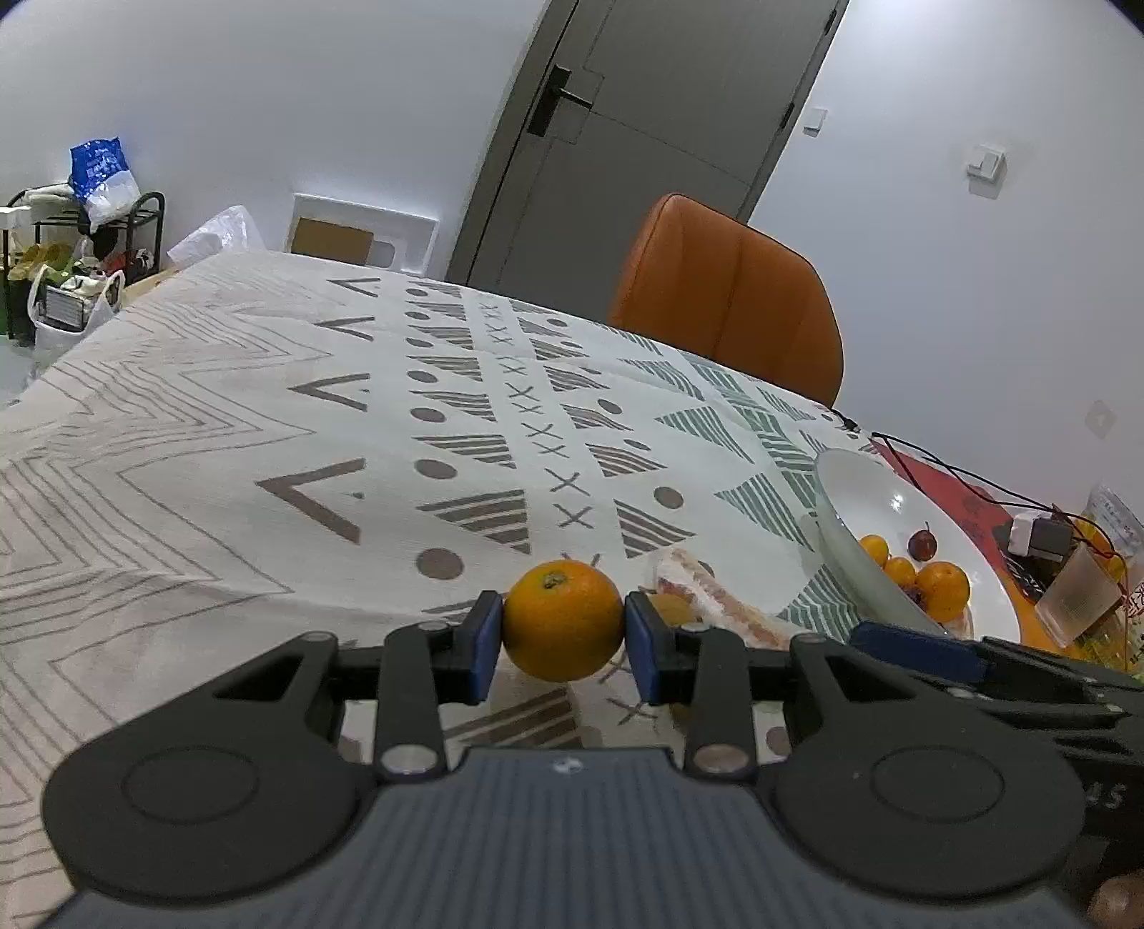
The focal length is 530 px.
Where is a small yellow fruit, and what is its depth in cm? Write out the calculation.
Pixel: (562, 627)
Edges: (562, 560), (562, 682)
Apparent size = 682 - 560 = 122 px
Physical size: about 3.3 cm
Distance from the camera = focal length * physical size / apparent size = 530 * 3.3 / 122 = 14.3 cm
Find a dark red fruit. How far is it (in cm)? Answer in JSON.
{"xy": [923, 547], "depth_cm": 34.7}
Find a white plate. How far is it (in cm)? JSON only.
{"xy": [864, 498], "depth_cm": 36.9}
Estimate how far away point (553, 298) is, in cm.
166.9
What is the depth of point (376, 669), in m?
0.09
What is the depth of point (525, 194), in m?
1.44
